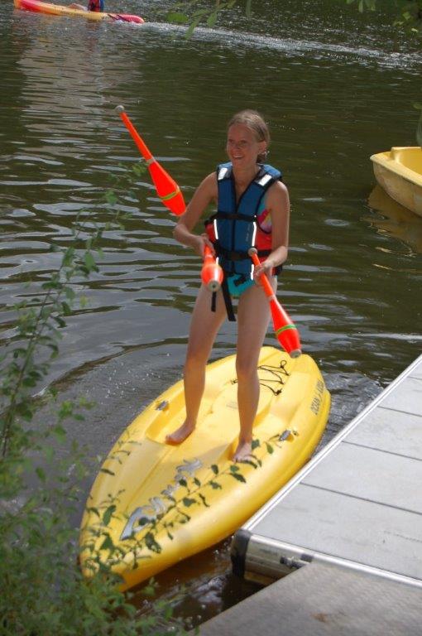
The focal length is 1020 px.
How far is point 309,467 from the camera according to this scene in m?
4.44

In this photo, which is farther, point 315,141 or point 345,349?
point 315,141

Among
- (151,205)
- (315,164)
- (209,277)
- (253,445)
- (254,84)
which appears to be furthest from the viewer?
(254,84)

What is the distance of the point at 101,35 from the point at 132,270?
50.5 ft

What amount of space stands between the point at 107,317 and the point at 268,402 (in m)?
1.82

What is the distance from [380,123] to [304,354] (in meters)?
9.55

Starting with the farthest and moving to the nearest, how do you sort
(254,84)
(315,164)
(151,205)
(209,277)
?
1. (254,84)
2. (315,164)
3. (151,205)
4. (209,277)

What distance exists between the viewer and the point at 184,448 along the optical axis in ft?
14.9

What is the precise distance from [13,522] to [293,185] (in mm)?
8412

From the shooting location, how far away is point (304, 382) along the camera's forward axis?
5.39m

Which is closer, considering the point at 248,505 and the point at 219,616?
the point at 219,616

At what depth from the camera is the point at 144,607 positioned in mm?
3832

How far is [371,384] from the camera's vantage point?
19.6 ft

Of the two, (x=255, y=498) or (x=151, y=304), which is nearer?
(x=255, y=498)

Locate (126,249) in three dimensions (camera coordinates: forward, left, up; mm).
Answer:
(7984, 662, 533)

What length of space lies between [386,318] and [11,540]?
4.52 metres

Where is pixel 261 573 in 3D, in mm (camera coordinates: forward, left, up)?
(3881, -193, -968)

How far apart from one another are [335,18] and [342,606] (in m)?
26.1

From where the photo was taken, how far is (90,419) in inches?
205

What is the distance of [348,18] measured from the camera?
28.2 m

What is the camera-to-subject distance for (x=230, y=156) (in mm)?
4375

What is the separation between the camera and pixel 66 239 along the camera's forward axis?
8.02 m

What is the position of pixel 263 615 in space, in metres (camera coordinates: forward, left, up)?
(3.43, -0.18, -1.00)
